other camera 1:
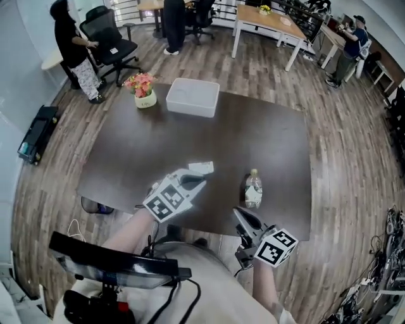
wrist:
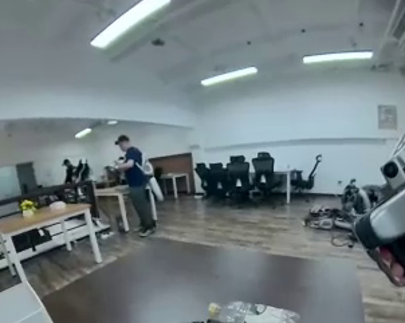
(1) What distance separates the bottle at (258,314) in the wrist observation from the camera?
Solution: Along the camera's viewing axis, the bottle at (258,314) in the wrist observation is 0.28 m out.
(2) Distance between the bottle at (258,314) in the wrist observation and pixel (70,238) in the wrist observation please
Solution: The vector from the bottle at (258,314) in the wrist observation to pixel (70,238) in the wrist observation has a length of 3.46 m.
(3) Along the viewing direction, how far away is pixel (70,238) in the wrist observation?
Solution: The camera is separated from pixel (70,238) in the wrist observation by 2.76 m.
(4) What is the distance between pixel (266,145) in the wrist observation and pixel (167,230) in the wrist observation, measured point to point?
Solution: The vector from pixel (266,145) in the wrist observation to pixel (167,230) in the wrist observation has a length of 3.44 m.
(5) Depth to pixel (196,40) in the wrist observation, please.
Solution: From where the picture was taken, pixel (196,40) in the wrist observation is about 3.90 m away.
